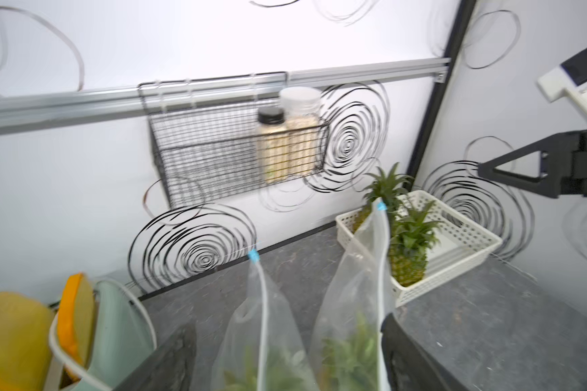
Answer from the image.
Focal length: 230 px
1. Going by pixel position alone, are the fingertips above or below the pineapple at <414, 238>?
below
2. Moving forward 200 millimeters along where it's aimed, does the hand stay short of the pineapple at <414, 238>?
yes
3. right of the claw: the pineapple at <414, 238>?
yes
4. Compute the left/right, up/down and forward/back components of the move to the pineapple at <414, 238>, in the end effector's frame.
254 millimeters right, then 172 millimeters down, then 312 millimeters forward
